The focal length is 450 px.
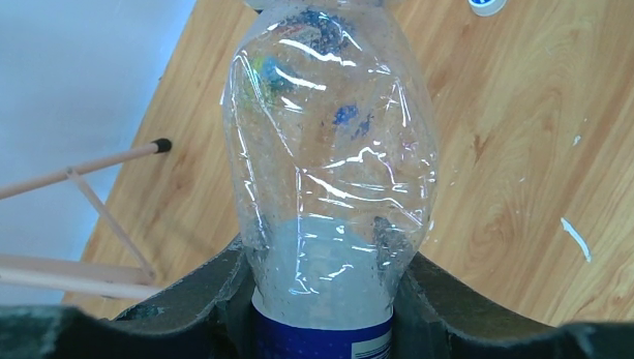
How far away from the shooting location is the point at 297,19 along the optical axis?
9.4 cm

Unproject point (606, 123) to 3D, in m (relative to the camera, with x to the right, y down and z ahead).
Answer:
(0.204, -0.039, 0.307)

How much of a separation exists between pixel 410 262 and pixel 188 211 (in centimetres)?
49.5

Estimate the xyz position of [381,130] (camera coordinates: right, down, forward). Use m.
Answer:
(0.013, -0.010, 0.093)

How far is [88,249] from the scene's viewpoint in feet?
2.243

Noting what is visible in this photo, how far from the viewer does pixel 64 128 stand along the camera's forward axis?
2.065 feet

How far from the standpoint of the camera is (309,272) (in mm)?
91

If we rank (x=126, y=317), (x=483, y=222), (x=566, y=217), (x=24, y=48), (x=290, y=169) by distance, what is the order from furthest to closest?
(x=24, y=48) > (x=483, y=222) > (x=566, y=217) > (x=290, y=169) > (x=126, y=317)

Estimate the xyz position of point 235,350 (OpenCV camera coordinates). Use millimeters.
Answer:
(-14, 29, 77)

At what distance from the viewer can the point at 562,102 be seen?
1.076ft

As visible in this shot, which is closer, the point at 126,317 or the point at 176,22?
the point at 126,317

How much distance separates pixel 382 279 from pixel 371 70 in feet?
0.144

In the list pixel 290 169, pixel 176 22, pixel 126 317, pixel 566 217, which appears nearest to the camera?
pixel 126 317

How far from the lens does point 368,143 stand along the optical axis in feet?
0.303

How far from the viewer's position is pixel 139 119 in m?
0.700

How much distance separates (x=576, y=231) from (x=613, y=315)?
0.057m

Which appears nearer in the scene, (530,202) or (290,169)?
(290,169)

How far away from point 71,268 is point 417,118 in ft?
1.522

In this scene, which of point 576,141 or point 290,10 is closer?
point 290,10

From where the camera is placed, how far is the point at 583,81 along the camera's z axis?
1.057ft

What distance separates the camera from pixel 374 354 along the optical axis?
0.095 meters

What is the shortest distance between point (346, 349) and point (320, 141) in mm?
43
